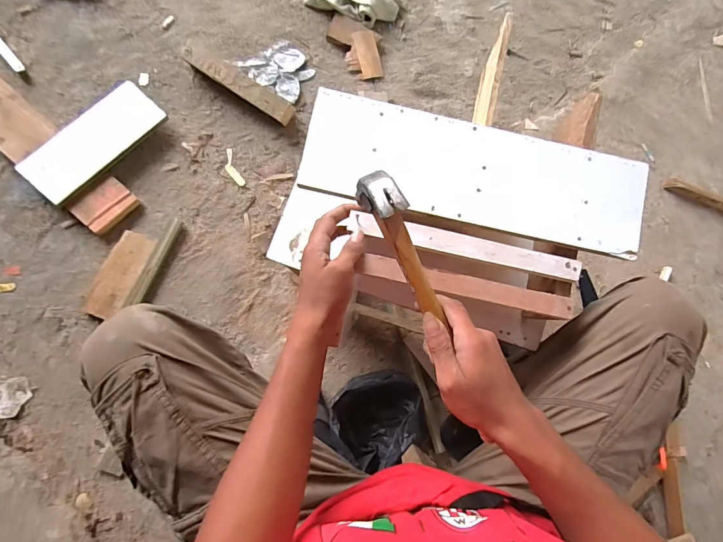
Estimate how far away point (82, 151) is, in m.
0.772
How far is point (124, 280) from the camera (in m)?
0.772
